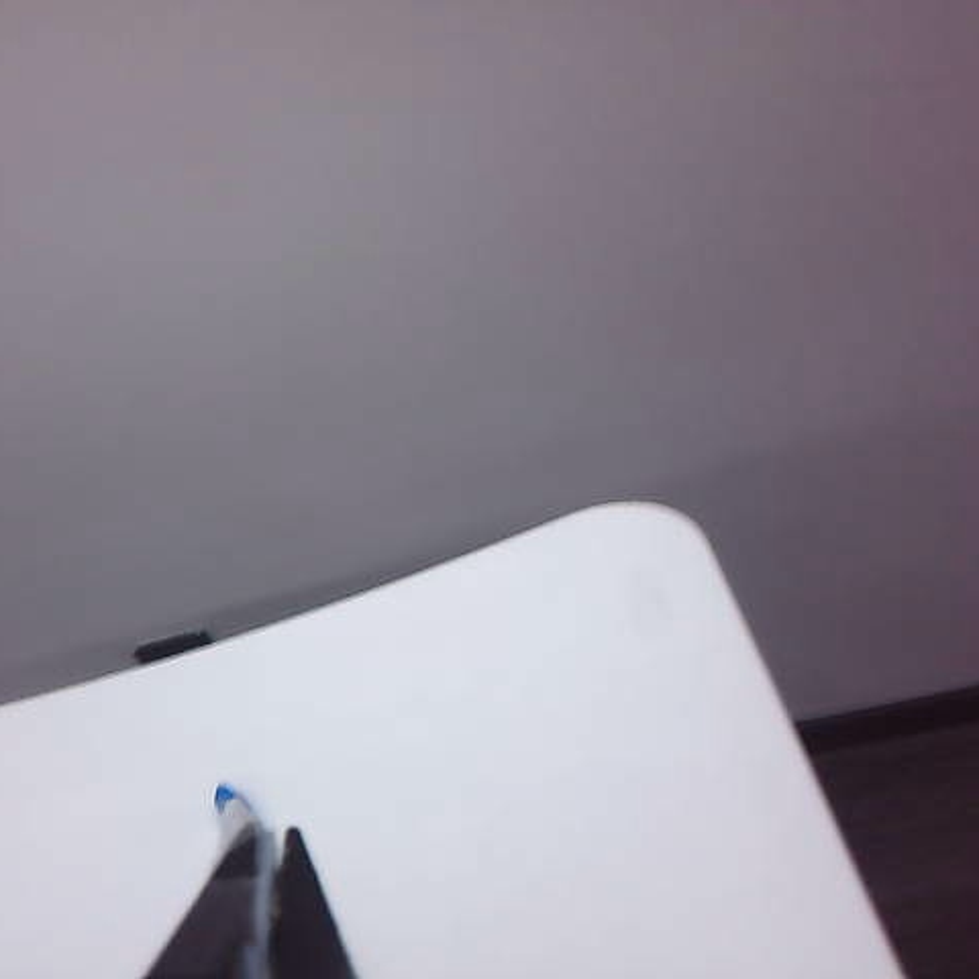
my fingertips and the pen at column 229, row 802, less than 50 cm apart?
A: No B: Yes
B: Yes
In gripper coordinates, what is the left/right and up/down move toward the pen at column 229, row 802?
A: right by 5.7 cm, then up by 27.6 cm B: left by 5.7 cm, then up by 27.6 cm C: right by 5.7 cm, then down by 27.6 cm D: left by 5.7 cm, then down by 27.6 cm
D: left by 5.7 cm, then down by 27.6 cm
